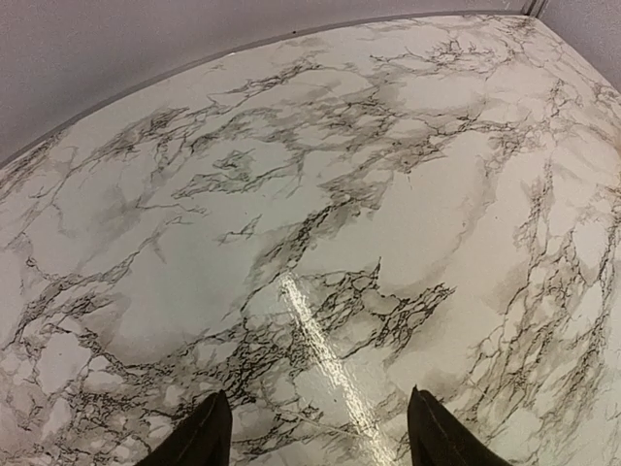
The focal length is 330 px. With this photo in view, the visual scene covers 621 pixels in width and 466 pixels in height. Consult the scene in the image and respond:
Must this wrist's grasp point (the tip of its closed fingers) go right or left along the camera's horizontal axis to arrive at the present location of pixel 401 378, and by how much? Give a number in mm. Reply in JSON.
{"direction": "right", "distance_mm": 53}

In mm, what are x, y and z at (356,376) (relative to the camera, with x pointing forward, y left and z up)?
(191, -25, -84)

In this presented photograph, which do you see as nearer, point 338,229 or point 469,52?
point 338,229

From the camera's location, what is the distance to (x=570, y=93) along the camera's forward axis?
0.338 m

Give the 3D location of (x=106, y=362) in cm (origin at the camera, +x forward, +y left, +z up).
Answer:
(18.3, 14.5, -8.4)

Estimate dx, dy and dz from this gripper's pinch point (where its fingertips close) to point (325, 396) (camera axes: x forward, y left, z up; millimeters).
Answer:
(92, -5, -42)

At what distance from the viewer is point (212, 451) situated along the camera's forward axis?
0.077m

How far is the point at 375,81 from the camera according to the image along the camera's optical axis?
0.303 meters

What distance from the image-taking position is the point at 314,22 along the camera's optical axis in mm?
354

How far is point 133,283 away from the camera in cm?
20.8

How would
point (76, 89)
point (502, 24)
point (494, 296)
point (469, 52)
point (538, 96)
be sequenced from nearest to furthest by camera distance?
point (494, 296)
point (76, 89)
point (538, 96)
point (469, 52)
point (502, 24)

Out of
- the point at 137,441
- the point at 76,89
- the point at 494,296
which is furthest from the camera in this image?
the point at 76,89

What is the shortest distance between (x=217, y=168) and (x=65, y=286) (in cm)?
15.7

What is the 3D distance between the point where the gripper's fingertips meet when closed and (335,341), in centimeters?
10.8

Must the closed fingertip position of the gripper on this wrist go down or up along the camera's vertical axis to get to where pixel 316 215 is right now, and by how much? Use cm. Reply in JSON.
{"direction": "up", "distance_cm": 7.1}

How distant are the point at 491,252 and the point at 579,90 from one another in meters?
0.369

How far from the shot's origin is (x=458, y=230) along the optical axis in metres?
0.236

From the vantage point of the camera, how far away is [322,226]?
232mm

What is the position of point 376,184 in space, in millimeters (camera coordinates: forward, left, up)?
(249, -47, 43)

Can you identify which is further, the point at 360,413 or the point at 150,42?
the point at 150,42

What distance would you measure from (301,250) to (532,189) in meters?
0.220

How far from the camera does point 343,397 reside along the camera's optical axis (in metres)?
0.185

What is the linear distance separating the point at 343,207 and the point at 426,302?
0.297 ft

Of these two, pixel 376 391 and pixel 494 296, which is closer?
pixel 376 391

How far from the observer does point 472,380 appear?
0.190 metres

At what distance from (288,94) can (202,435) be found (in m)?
0.288

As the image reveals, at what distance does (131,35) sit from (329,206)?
0.279 meters
